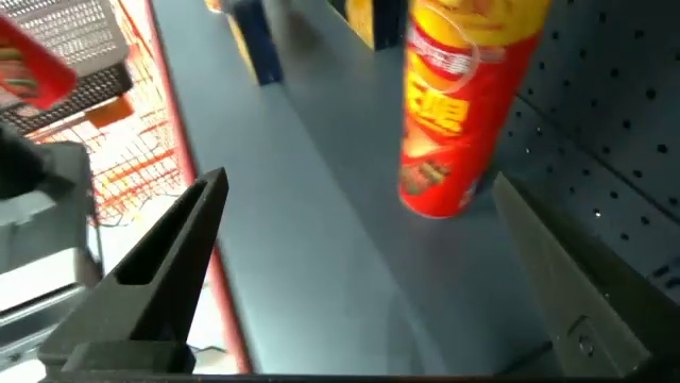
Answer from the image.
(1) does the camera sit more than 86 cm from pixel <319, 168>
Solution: nope
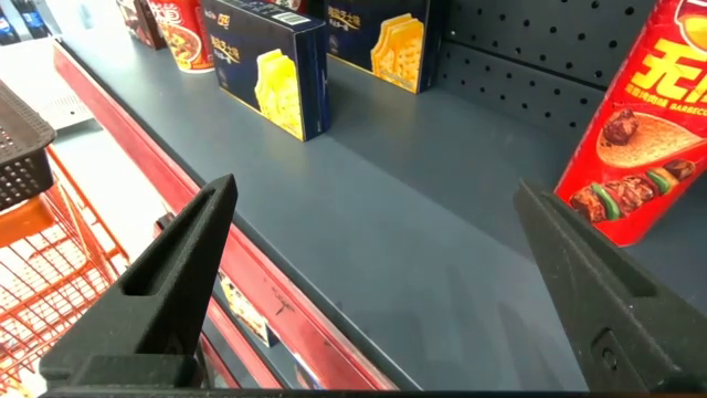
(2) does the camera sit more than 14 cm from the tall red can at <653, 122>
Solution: yep
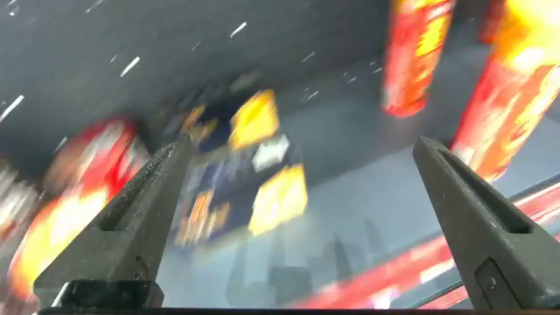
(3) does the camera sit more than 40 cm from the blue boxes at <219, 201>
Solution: nope
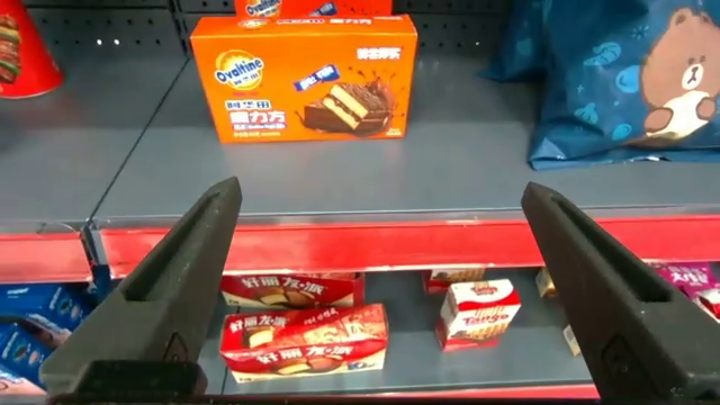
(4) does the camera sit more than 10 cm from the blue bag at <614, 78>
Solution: yep
